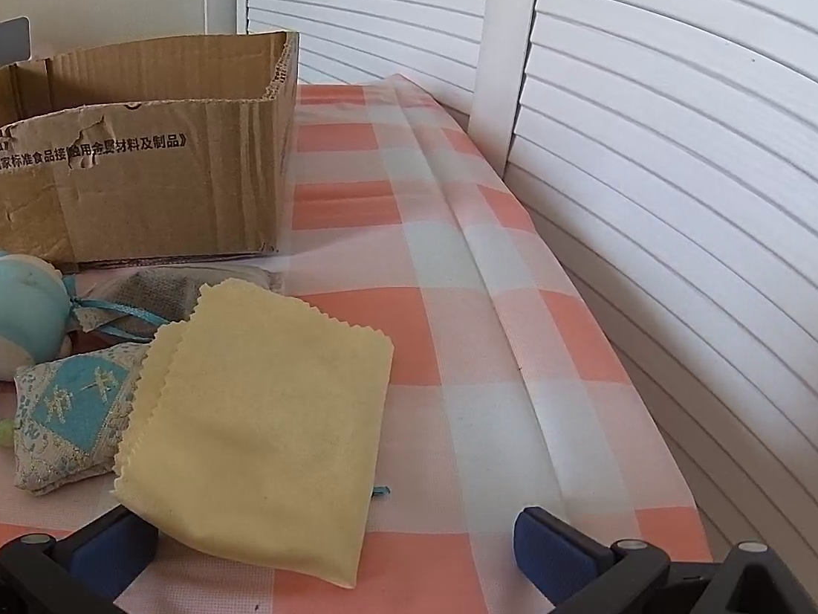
**Question:** Is a rightward sweep from the image centre the one that risks meeting the cardboard box located at (135, 150)?
A) yes
B) no
**Answer:** B)

**Question:** If the cardboard box located at (135, 150) were pushed to the left in the image, would it end up nearer the photo's centre?
A) no
B) yes
**Answer:** A)

